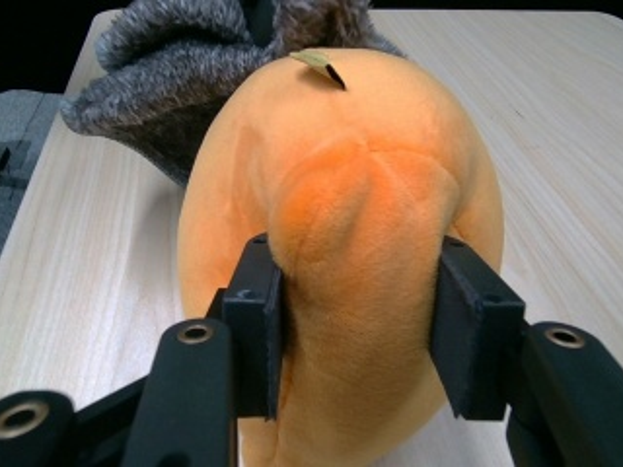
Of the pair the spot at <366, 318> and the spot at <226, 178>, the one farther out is the spot at <226, 178>.
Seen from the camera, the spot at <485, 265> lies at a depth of 81 mm.
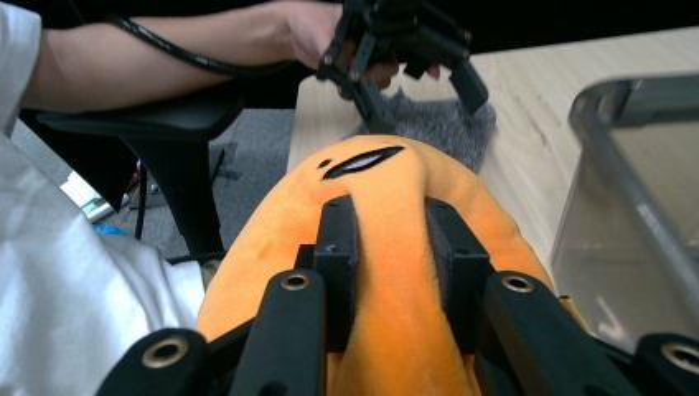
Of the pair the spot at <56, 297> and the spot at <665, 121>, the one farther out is the spot at <56, 297>.
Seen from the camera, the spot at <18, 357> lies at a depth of 249 mm.
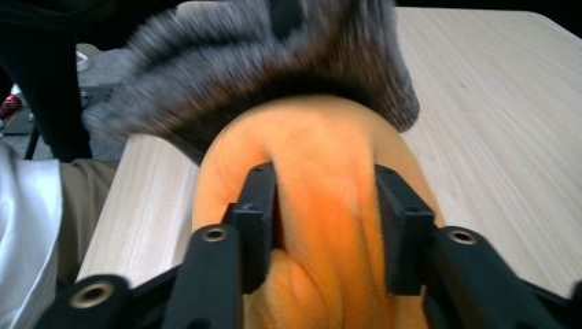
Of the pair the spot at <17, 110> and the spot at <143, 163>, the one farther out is the spot at <17, 110>.
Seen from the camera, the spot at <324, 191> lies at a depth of 85 mm.
